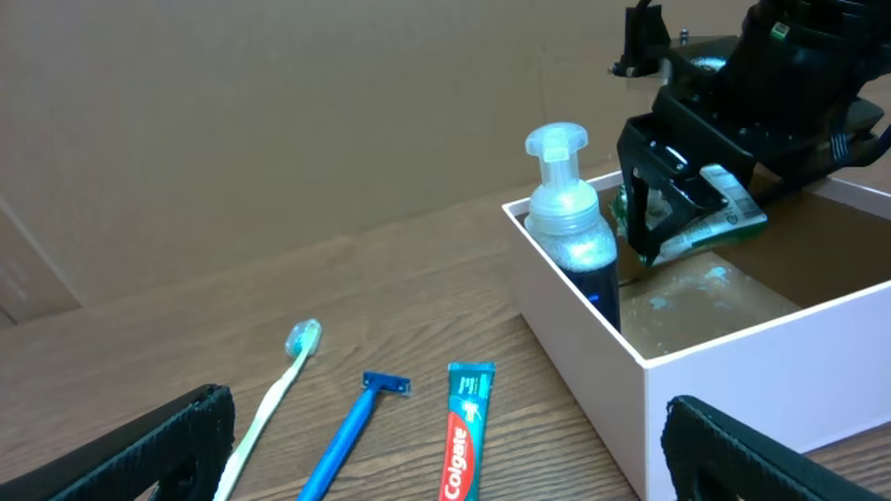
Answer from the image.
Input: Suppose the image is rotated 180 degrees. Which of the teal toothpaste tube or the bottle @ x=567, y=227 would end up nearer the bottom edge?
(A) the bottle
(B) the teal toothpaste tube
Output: (A)
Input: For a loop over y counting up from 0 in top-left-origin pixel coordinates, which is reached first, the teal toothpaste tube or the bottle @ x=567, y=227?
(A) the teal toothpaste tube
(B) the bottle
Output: (B)
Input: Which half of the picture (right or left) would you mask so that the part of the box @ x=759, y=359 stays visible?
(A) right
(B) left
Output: (B)
